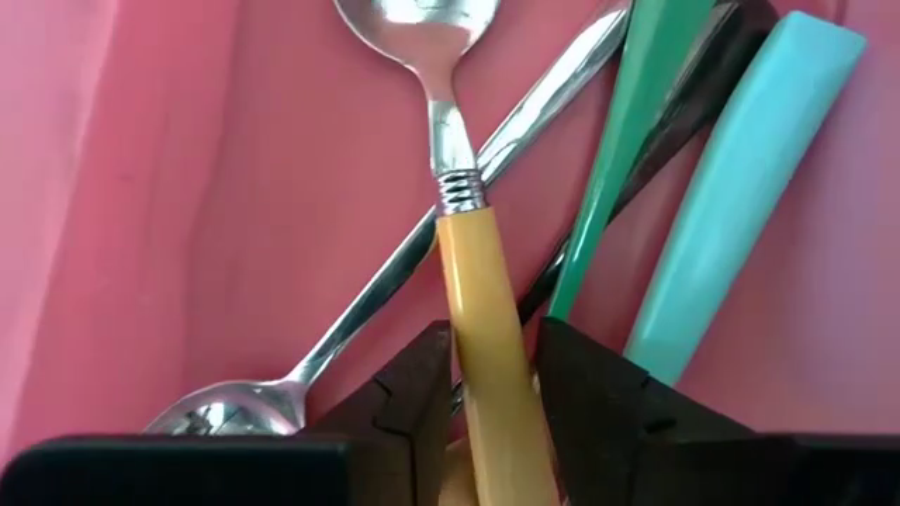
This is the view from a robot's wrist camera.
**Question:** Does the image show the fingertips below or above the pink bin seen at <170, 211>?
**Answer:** below

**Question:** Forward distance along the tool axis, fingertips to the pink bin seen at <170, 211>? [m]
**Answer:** 0.014 m

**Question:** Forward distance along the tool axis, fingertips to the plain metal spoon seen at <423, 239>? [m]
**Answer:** 0.009 m

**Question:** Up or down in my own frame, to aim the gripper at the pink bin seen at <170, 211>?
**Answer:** up

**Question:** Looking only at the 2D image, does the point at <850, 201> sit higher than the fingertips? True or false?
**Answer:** true

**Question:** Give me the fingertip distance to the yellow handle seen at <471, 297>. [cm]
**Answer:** 1.6 cm

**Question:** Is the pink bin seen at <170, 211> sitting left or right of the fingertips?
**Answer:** left

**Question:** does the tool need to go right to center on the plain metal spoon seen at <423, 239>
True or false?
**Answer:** false

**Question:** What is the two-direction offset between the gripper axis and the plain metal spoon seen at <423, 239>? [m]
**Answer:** left 0.017 m and up 0.022 m

